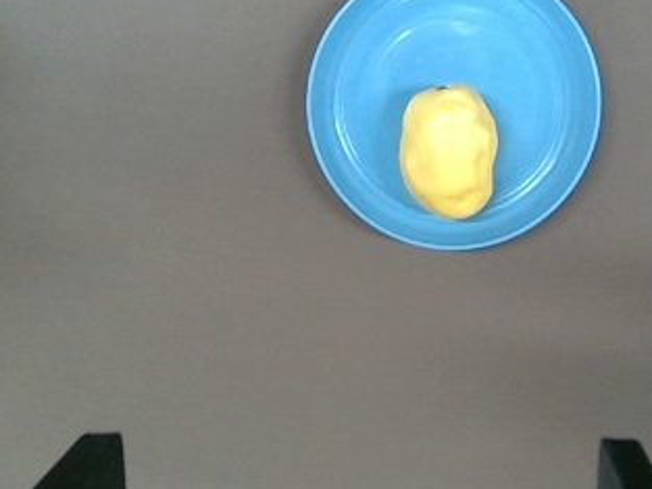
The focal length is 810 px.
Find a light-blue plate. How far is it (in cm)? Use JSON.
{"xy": [450, 19], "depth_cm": 55.4}
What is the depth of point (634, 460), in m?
0.14
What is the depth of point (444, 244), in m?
0.56
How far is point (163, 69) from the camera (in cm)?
56.6
